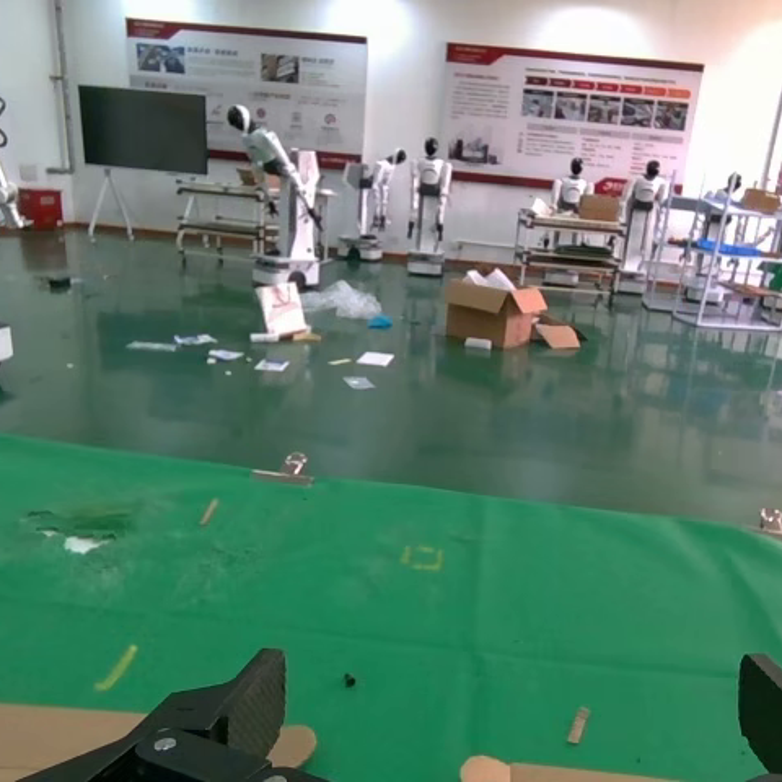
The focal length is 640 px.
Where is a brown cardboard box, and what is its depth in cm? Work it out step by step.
Location: (487, 313)
Edge pixels: (446, 310), (532, 320)
Size in pixels = √((532 − 446)² + (320 − 310)²) = 87 px
Physical size ≈ 58.9 cm
Distance from the camera = focal length × physical size ÷ size in pixels = 640 × 58.9 ÷ 87 = 433.3 cm
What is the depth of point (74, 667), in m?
0.457
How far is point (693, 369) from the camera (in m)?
4.724
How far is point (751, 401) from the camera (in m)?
4.203
